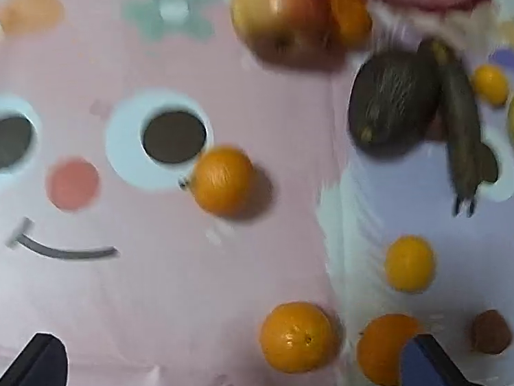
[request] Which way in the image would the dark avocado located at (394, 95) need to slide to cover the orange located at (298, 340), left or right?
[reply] left
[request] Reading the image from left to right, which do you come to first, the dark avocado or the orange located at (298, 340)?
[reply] the orange
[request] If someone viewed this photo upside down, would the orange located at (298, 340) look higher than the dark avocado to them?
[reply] yes
